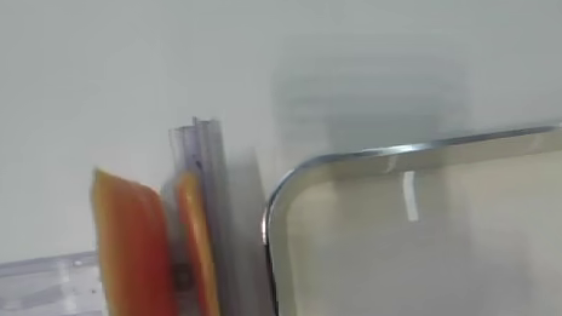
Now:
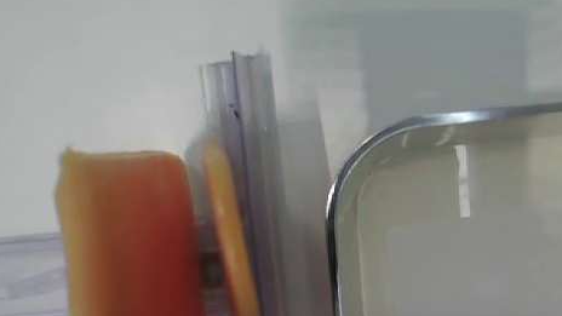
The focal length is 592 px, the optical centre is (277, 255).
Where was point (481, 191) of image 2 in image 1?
[374, 212]
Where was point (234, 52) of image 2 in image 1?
[195, 118]
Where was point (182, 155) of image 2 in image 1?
[158, 192]
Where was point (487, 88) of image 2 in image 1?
[370, 140]
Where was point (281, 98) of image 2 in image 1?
[228, 151]
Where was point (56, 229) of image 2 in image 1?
[61, 252]
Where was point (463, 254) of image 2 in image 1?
[365, 259]
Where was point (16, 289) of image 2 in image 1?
[28, 301]
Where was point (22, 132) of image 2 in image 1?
[37, 180]
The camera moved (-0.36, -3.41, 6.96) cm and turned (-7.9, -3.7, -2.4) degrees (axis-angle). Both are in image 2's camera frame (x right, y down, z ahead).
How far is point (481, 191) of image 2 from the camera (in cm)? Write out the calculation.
Match in image 1: (374, 212)
Lens distortion: small
Without the rotation = (374, 212) rotated by (7.9, 3.7, 2.4) degrees = (420, 133)
Disparity in x = 420 - 481 = -61 px
Pixels from centre = 420 - 277 = 143 px
Depth = (focal length · move right - pixels from centre · move ahead) / disparity = (592 · (-0.36) - 143 · 6.96) / (-61) = (-213.12 - 995.28) / (-61) = -1208.4 / (-61) = 19.8 cm
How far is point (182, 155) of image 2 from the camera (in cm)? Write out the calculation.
Match in image 1: (158, 192)
Lens distortion: small
Without the rotation = (158, 192) rotated by (7.9, 3.7, 2.4) degrees = (199, 105)
Disparity in y = 105 - 155 = -50 px
Pixels from centre = 105 - 255 = -150 px
Depth = (focal length · move down - pixels from centre · move ahead) / disparity = (592 · (-3.41) - (-150) · 6.96) / (-50) = (-2018.72 - (-1044)) / (-50) = -974.72 / (-50) = 19.5 cm
